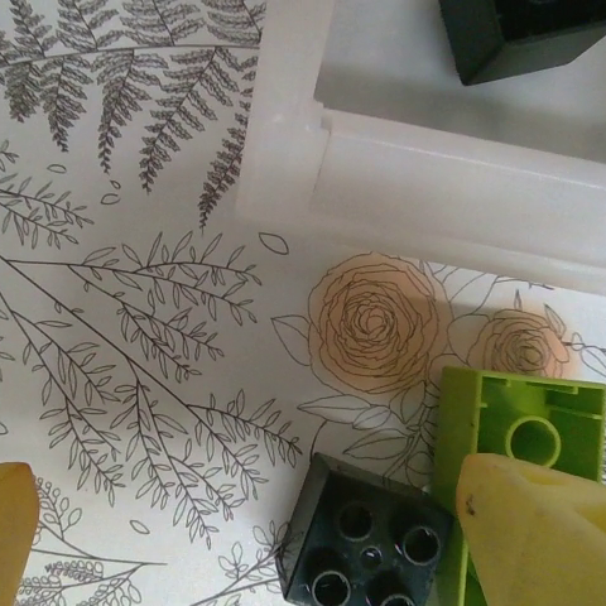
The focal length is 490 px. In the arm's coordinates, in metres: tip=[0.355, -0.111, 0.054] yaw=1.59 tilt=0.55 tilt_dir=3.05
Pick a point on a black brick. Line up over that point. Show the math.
Black brick: pixel (366, 546)
Where the gripper would land: (236, 444)
Offset right in the picture: about 0.029 m
Offset up in the picture: about -0.021 m
Picture right, in the arm's axes = (cos(yaw), sin(yaw)) = (cos(1.59), sin(1.59)) = (-0.019, 1.000)
Picture up, in the arm's axes = (-sin(yaw), cos(yaw)) = (-1.000, -0.019)
Move = offset right * picture right + offset up * picture up = 0.029 * (-0.019, 1.000) + (-0.021) * (-1.000, -0.019) = (0.020, 0.029) m
Goal = tip + move = (0.355, -0.111) + (0.020, 0.029) = (0.375, -0.082) m
Length of the move = sqrt(0.020^2 + 0.029^2) = 0.035 m
Lined up to begin with (within 0.02 m)? 0.035 >= 0.02, so no
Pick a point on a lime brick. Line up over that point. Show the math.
Lime brick: pixel (518, 436)
Where the gripper would land: (236, 444)
Offset right in the picture: about 0.069 m
Offset up in the picture: about 0.003 m
Picture right, in the arm's axes = (cos(yaw), sin(yaw)) = (cos(1.59), sin(1.59)) = (-0.019, 1.000)
Picture up, in the arm's axes = (-sin(yaw), cos(yaw)) = (-1.000, -0.019)
Move = offset right * picture right + offset up * picture up = 0.069 * (-0.019, 1.000) + 0.003 * (-1.000, -0.019) = (-0.004, 0.069) m
Goal = tip + move = (0.355, -0.111) + (-0.004, 0.069) = (0.351, -0.042) m
Length of the move = sqrt((-0.004)^2 + 0.069^2) = 0.069 m
Lined up to begin with (within 0.02 m)? 0.069 >= 0.02, so no
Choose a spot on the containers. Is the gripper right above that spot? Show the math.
Containers: pixel (436, 177)
Where the gripper would land: (236, 444)
Offset right in the picture: about 0.037 m
Offset up in the picture: about 0.058 m
Picture right, in the arm's axes = (cos(yaw), sin(yaw)) = (cos(1.59), sin(1.59)) = (-0.019, 1.000)
Picture up, in the arm's axes = (-sin(yaw), cos(yaw)) = (-1.000, -0.019)
Move = offset right * picture right + offset up * picture up = 0.037 * (-0.019, 1.000) + 0.058 * (-1.000, -0.019) = (-0.059, 0.036) m
Goal = tip + move = (0.355, -0.111) + (-0.059, 0.036) = (0.296, -0.075) m
Length of the move = sqrt((-0.059)^2 + 0.036^2) = 0.069 m
Lined up (within 0.02 m)? 0.069 >= 0.02, so no
